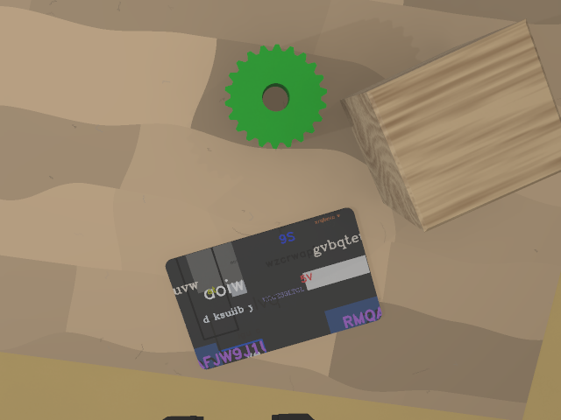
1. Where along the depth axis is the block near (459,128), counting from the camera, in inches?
Roughly 6.1 in.
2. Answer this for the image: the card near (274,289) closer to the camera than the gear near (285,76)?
No.
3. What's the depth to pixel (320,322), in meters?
Pixel (320,322) sits about 0.230 m away.
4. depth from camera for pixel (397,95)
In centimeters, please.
It's about 15.4 cm away.
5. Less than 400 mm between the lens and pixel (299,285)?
Yes.
